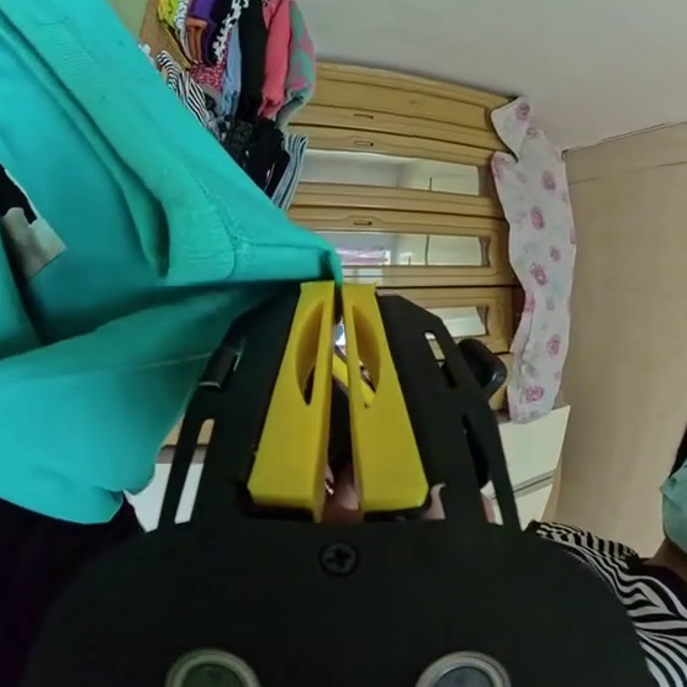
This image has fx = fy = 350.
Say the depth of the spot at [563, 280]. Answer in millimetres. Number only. 1735
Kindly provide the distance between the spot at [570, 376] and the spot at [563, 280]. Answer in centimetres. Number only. 104.7
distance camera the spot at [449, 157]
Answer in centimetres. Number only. 154.6
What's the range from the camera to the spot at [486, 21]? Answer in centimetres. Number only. 92.5
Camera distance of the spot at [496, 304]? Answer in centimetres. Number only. 180.0
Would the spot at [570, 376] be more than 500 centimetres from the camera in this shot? No
